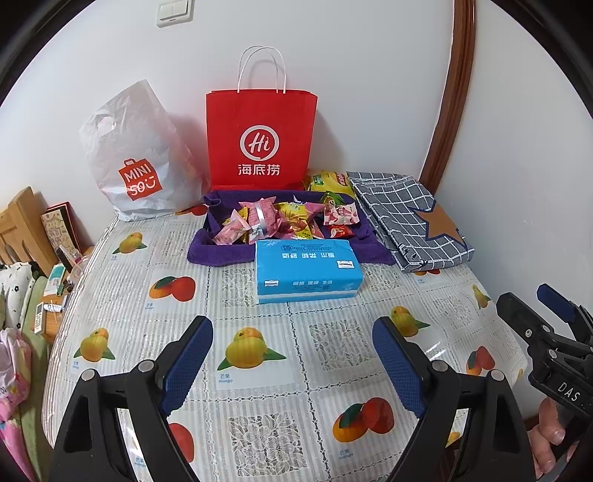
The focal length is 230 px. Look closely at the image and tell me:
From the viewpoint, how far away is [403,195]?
0.575 metres

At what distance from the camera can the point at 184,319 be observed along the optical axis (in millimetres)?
299

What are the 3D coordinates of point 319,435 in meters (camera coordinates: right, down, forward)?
(0.031, 0.205, 0.203)

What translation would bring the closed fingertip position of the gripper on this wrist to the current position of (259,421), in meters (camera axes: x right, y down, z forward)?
(-0.038, 0.153, 0.081)

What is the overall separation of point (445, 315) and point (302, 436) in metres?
0.317

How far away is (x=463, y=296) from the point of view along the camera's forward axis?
1.234ft

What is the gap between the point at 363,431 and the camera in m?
0.206

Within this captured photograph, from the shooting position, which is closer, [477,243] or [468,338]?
[468,338]

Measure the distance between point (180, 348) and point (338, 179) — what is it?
599mm

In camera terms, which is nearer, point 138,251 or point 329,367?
point 329,367

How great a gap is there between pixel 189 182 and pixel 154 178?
0.084 meters

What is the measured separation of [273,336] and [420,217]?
489 mm

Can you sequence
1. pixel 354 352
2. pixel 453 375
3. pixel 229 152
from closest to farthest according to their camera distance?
pixel 453 375
pixel 354 352
pixel 229 152

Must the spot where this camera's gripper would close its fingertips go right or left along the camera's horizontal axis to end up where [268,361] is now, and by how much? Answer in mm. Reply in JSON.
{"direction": "left", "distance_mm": 31}

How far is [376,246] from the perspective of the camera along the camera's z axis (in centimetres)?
40.9

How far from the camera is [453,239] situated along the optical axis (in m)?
0.468

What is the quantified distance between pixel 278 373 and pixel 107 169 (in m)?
0.528

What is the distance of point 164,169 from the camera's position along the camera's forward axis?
1.298 feet

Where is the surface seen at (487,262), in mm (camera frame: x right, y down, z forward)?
(565, 13, 480)

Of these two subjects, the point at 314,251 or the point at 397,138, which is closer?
the point at 314,251

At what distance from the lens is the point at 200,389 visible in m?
0.227

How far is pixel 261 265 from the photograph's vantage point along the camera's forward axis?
0.314 meters

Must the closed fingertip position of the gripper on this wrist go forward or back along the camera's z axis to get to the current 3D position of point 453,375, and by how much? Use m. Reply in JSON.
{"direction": "back", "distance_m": 0.070}

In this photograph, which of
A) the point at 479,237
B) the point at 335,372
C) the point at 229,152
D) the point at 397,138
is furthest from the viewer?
the point at 397,138

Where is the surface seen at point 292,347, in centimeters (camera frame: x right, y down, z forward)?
(0.0, 12.0, 28.9)

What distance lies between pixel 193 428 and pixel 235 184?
49.0 cm

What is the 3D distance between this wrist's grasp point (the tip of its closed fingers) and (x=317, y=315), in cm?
21.1
